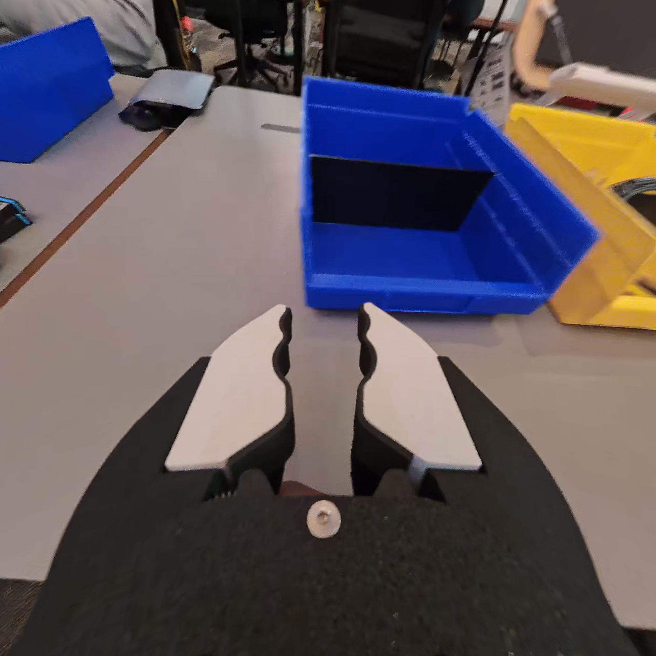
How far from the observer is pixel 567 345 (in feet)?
0.869

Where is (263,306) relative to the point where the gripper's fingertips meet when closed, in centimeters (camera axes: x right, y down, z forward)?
(-5.8, -1.0, 11.1)

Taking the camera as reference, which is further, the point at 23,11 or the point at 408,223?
the point at 23,11

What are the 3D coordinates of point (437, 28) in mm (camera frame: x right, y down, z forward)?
(521, -1423, 1309)

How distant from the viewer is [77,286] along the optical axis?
0.803ft

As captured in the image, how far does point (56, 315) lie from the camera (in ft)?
0.741

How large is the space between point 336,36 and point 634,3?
4.923 feet

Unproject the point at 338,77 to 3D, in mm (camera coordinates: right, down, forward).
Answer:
(56, -1395, 1532)

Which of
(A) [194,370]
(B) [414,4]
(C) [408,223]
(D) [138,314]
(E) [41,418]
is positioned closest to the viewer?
(A) [194,370]

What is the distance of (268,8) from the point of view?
176.4 centimetres

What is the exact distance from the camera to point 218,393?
0.079 m

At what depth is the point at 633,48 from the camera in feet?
1.180

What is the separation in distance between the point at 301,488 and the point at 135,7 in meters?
1.065

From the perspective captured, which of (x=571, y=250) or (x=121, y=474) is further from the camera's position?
(x=571, y=250)

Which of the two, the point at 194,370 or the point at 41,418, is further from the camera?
the point at 41,418

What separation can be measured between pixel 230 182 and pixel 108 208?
0.473 feet

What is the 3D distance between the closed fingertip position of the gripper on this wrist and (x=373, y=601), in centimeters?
11.5

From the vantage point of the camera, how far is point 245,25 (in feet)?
6.667

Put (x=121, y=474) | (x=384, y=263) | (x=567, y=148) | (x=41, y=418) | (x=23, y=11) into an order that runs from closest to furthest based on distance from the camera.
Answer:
1. (x=121, y=474)
2. (x=41, y=418)
3. (x=384, y=263)
4. (x=567, y=148)
5. (x=23, y=11)

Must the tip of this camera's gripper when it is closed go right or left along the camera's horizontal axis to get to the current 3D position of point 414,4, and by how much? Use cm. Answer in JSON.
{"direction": "right", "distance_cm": 39.7}

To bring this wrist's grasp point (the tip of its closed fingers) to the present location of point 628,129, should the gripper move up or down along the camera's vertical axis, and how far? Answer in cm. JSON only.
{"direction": "up", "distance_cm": 25.5}

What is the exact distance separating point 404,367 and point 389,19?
1923mm

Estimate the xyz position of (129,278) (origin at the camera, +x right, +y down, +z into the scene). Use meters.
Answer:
(-0.185, -0.046, 0.256)

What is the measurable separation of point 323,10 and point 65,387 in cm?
234.9

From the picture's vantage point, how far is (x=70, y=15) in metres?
0.580

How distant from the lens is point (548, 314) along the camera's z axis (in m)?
0.287

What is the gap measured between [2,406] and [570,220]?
42.6 cm
